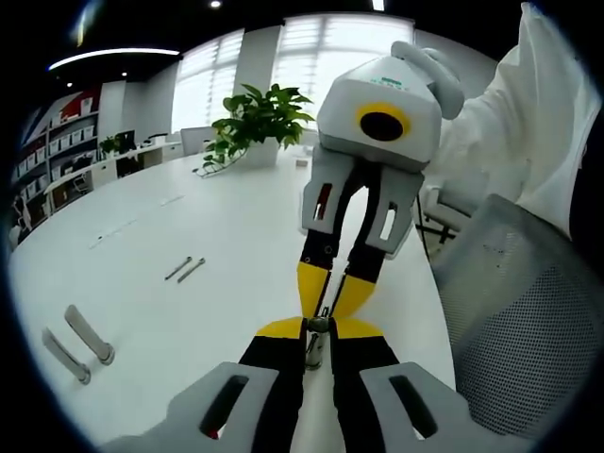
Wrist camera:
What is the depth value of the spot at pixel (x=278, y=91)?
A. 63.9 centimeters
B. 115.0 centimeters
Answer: A
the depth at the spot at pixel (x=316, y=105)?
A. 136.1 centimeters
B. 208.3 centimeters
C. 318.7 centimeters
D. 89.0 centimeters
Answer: B
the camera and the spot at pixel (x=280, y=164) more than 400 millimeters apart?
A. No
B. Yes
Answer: B
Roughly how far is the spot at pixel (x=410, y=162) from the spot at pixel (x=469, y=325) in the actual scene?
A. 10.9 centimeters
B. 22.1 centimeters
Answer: B
